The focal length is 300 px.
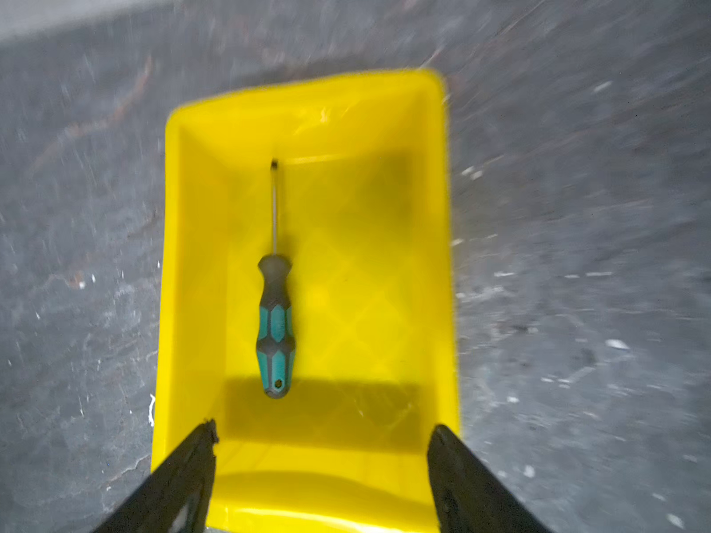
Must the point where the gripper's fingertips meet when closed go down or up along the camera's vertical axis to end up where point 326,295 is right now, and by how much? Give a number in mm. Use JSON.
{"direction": "up", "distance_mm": 27}

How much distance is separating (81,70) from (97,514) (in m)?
0.408

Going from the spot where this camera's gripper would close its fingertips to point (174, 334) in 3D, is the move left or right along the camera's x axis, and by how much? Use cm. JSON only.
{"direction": "left", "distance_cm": 10.4}

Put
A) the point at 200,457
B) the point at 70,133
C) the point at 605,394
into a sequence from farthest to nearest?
the point at 70,133, the point at 605,394, the point at 200,457

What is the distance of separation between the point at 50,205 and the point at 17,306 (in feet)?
0.335

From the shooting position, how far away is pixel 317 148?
0.242 meters

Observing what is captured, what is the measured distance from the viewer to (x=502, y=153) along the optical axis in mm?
245

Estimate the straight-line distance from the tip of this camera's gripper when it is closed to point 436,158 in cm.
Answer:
14.3

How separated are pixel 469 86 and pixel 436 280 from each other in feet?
0.578

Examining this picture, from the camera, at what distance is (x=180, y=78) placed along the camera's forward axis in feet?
0.898

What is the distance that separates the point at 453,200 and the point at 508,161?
0.165 feet

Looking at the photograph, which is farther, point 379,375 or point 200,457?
point 379,375

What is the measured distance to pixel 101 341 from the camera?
26.1 centimetres

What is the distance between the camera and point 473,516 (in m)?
0.069

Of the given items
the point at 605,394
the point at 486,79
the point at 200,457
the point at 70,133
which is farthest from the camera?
the point at 70,133

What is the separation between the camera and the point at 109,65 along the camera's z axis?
28.2 cm

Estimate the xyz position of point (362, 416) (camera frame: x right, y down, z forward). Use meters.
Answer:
(0.004, 0.109, 0.234)

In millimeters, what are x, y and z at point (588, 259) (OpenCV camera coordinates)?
(167, -5, 233)

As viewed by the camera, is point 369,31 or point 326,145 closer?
point 326,145

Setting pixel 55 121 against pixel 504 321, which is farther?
pixel 55 121

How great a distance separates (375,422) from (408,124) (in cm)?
21.0

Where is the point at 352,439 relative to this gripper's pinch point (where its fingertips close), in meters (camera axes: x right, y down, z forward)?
(0.007, 0.075, 0.139)

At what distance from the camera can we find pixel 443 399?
0.160 metres

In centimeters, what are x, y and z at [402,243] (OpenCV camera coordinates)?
(3.6, -1.7, 24.2)

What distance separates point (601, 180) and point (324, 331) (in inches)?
9.17

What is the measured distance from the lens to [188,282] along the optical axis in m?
0.193

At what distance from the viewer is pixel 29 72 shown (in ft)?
0.957
